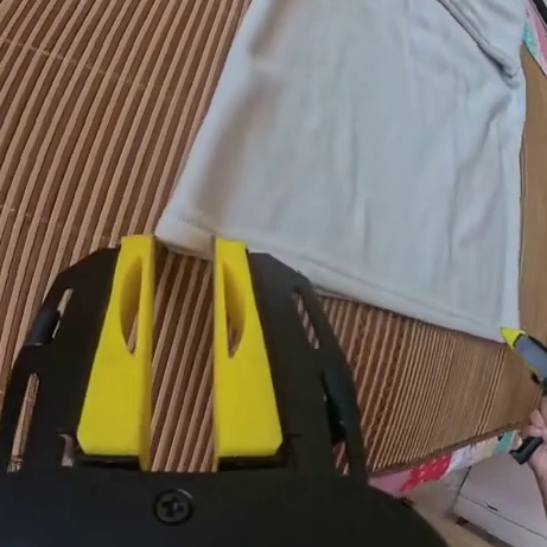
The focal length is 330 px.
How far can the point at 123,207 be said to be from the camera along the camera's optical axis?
18.8 cm

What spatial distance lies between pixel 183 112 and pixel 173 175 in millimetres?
46

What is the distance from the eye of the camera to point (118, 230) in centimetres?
18.6

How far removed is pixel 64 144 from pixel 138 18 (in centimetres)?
10.9

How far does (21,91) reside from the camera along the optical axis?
0.14 m

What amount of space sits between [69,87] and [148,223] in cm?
10.2

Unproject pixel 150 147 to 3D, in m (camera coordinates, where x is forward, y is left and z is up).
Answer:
(0.196, 0.078, 0.082)

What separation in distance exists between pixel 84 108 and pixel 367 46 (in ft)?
0.88

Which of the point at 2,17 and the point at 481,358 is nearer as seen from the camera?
the point at 2,17

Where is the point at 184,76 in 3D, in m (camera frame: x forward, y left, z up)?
(0.202, 0.057, 0.138)

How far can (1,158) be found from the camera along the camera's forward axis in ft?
0.47

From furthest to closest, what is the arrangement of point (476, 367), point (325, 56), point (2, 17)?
point (476, 367)
point (325, 56)
point (2, 17)

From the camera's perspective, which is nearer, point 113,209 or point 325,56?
point 113,209

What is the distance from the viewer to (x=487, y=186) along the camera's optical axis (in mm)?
393

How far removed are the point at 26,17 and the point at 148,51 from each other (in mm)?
90

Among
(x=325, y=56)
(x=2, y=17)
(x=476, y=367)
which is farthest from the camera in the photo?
(x=476, y=367)

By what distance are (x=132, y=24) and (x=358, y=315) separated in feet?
0.91

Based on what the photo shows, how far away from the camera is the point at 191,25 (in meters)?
0.20

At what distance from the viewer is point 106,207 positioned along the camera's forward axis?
0.596 ft

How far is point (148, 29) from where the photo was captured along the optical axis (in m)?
0.18

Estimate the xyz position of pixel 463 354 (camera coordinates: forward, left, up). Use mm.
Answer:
(404, -250, -104)

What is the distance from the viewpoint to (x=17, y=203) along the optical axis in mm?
150

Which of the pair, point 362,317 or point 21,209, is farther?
point 362,317
